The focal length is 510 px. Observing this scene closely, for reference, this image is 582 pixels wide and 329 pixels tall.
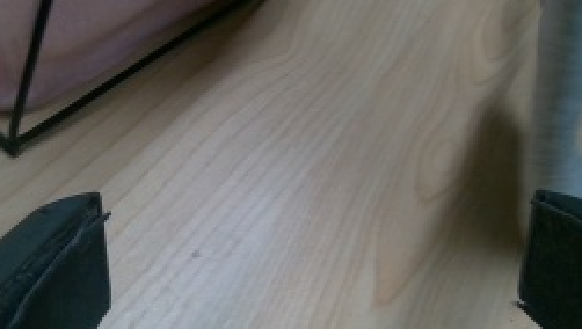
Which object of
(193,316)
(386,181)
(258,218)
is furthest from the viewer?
(386,181)

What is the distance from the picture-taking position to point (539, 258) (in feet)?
0.294

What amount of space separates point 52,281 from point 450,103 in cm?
23.6

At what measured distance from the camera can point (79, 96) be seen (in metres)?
0.209

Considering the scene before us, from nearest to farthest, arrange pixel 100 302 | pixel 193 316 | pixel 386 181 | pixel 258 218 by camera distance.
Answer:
pixel 100 302 → pixel 193 316 → pixel 258 218 → pixel 386 181

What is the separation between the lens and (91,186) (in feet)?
0.604

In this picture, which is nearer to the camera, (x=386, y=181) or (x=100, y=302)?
(x=100, y=302)

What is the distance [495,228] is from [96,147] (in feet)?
0.561

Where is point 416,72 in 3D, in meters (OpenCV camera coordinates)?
(0.067, -0.049, 0.278)

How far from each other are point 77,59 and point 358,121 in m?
0.127

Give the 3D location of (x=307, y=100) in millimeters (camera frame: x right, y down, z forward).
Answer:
(7, -30, 243)

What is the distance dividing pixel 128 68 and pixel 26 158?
0.063m

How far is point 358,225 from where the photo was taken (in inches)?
8.04

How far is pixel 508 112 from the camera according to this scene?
0.277 meters

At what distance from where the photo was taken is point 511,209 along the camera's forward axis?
231 millimetres

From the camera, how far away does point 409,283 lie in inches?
7.61

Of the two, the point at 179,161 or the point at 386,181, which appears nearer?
the point at 179,161

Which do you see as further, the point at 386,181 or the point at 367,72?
the point at 367,72

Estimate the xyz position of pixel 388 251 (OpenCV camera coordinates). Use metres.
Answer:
(0.038, 0.035, 0.200)

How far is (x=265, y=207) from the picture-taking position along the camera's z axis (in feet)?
0.652

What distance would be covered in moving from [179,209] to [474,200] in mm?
130

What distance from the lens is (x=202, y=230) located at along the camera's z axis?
185 mm

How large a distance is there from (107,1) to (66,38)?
0.073ft
